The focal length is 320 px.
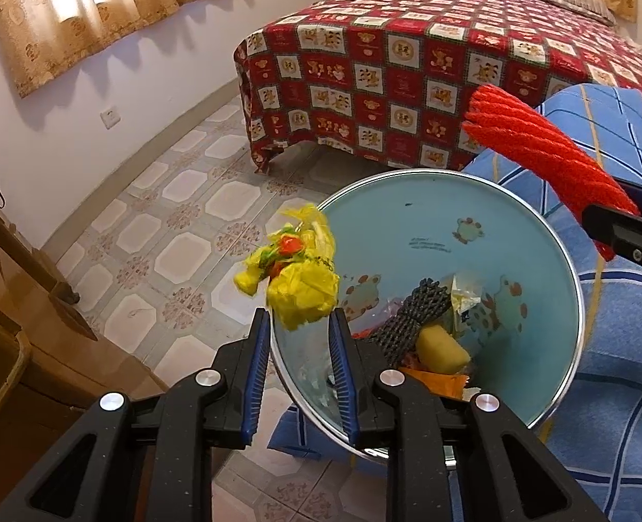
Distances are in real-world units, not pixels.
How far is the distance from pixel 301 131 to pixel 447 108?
50.0 centimetres

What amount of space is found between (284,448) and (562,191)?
0.439 metres

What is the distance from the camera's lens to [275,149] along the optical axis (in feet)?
3.635

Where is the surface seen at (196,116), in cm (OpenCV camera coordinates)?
(-70.2, -81.5, 157.7)

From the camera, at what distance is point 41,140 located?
0.858 metres

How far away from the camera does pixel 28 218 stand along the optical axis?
0.923 m

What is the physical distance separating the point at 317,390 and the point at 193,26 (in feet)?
6.111

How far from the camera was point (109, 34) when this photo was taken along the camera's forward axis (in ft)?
2.828

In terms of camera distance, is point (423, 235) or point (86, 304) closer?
point (423, 235)

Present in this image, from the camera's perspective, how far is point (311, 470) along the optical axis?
60.5 centimetres

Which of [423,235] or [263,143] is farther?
[263,143]

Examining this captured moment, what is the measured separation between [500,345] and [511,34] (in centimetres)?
70.7

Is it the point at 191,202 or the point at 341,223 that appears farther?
the point at 191,202

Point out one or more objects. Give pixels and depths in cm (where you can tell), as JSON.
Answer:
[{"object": "crumpled yellow plastic bag", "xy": [297, 282], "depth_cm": 10.6}, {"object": "light blue bin", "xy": [432, 210], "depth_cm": 27.6}, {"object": "red patchwork cover", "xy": [400, 54], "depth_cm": 61.9}, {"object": "dark grey foam net", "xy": [411, 318]}]

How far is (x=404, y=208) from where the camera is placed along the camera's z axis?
10.89 inches

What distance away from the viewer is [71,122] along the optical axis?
95.9cm

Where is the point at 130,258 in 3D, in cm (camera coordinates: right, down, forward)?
(-72.1, 0.2, 105.5)

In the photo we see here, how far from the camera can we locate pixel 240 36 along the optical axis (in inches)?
63.00
